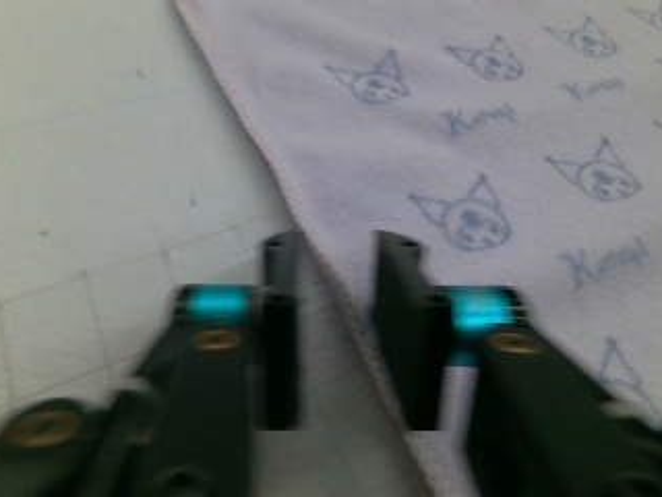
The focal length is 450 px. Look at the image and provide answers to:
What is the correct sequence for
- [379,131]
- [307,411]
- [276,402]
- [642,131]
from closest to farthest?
[276,402]
[307,411]
[379,131]
[642,131]

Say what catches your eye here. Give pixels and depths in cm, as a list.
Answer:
- towel (518, 125): 16.7 cm

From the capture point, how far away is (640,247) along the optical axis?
14.6 centimetres

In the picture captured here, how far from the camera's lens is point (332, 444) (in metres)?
0.10

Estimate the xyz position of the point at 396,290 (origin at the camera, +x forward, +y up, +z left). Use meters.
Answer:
(0.083, -0.008, -0.012)

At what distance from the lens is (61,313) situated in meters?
0.10

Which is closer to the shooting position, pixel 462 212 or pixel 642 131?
pixel 462 212

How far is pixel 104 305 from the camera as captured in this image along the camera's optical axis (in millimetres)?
104

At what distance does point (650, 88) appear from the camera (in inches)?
7.65

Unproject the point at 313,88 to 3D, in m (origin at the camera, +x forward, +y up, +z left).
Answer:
(0.158, 0.056, 0.006)

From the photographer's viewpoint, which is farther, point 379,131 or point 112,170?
point 379,131

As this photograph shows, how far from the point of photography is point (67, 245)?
11.0cm

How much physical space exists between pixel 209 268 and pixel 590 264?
0.11 meters

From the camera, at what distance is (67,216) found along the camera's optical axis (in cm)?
11.4

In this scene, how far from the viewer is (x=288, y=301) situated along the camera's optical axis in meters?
0.07

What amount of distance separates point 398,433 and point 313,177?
0.07m

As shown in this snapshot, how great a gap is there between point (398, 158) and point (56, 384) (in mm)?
114

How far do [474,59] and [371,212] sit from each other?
0.09 meters
